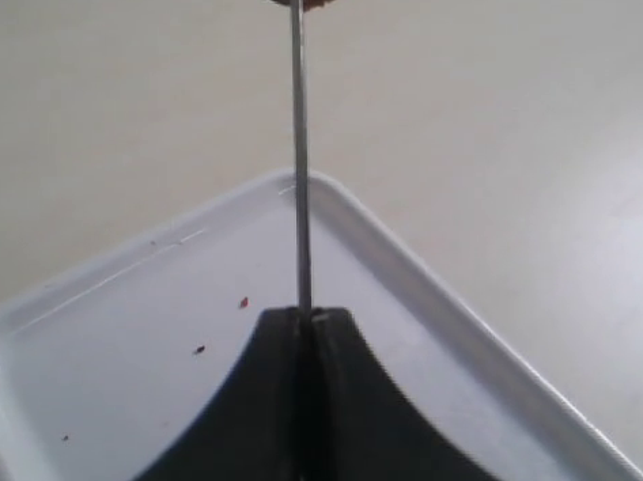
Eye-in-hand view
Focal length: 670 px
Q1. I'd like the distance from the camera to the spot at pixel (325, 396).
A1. 0.090 meters

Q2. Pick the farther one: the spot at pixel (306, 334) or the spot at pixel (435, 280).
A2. the spot at pixel (435, 280)

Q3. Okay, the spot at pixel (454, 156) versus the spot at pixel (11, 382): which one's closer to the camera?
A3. the spot at pixel (11, 382)

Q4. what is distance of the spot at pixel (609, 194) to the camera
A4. 0.393 meters

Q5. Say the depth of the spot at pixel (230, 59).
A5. 0.415 meters

